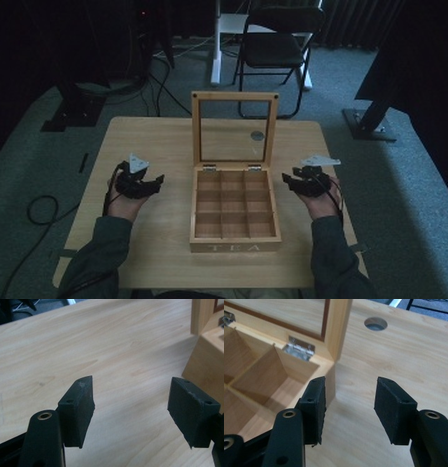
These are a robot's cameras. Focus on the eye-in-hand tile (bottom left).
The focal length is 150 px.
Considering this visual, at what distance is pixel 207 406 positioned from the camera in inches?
2.68

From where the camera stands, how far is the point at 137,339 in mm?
272

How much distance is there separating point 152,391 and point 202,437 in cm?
13.8

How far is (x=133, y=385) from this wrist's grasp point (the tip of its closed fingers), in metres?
0.11

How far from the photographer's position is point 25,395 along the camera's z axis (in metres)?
0.23

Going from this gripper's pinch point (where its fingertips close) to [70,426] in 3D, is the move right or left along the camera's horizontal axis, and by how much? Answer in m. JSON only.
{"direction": "left", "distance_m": 0.034}

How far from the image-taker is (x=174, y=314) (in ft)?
1.00

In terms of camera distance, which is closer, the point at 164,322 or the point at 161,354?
the point at 161,354

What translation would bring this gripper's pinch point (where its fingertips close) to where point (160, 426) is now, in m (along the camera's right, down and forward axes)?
(0.044, 0.045, 0.069)

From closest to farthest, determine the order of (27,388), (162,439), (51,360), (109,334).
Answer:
(162,439), (27,388), (51,360), (109,334)

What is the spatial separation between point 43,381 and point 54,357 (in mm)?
50

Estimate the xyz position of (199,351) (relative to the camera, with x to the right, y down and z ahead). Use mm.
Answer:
(101, -36, 169)

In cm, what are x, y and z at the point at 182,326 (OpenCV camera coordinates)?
(13.2, -10.6, 28.0)

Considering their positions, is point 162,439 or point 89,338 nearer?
point 162,439

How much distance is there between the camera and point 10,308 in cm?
139.1

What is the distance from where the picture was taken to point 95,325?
0.31 meters

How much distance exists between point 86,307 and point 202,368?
0.29 metres

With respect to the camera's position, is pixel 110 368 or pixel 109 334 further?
pixel 109 334

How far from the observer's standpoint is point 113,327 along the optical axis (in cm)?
29.8

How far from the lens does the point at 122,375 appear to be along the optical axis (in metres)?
0.23

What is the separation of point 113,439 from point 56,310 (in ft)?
1.04

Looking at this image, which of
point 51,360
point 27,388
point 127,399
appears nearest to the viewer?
point 127,399

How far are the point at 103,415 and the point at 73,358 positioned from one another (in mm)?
119

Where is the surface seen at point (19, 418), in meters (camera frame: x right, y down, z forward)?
(-0.123, 0.047, 0.206)

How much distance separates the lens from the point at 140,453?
167mm

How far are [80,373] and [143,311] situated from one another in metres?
0.20

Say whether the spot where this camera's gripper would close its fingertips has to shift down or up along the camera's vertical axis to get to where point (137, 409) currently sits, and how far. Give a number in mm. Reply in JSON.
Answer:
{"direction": "down", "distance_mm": 27}
